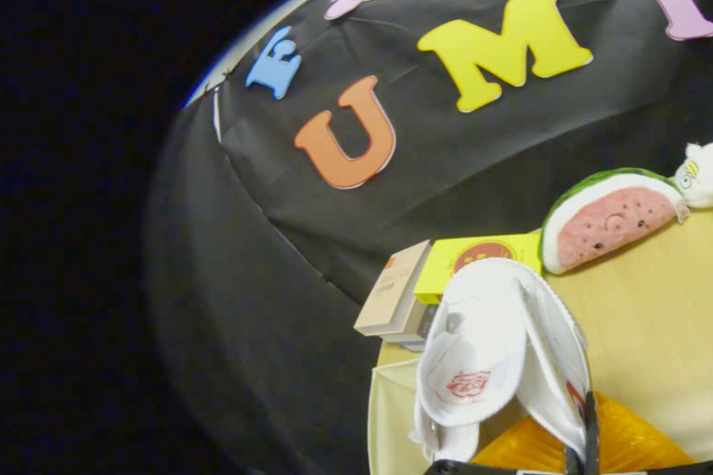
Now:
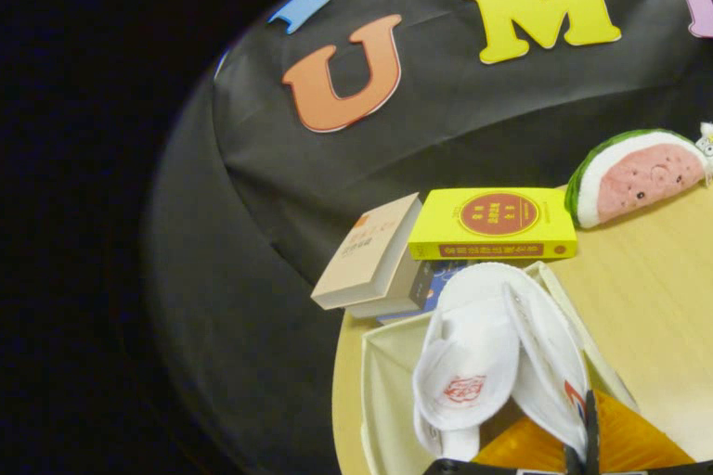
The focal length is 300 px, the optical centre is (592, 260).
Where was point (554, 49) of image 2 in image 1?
[527, 86]
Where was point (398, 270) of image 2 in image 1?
[411, 311]
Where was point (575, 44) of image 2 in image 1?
[546, 77]
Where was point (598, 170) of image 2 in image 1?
[555, 225]
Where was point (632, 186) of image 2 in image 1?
[587, 239]
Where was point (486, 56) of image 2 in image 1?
[463, 105]
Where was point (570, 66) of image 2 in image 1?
[547, 99]
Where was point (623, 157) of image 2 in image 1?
[577, 211]
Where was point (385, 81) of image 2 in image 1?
[384, 140]
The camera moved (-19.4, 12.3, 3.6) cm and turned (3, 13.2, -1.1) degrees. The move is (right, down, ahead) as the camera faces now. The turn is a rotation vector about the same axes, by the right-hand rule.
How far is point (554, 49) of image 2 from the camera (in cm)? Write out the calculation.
Same point in image 1: (527, 86)
Lens distortion: too large to triangulate
Depth ≈ 53.0 cm
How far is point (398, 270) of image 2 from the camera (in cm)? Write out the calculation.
Same point in image 1: (411, 311)
Lens distortion: too large to triangulate
Depth ≈ 39.5 cm
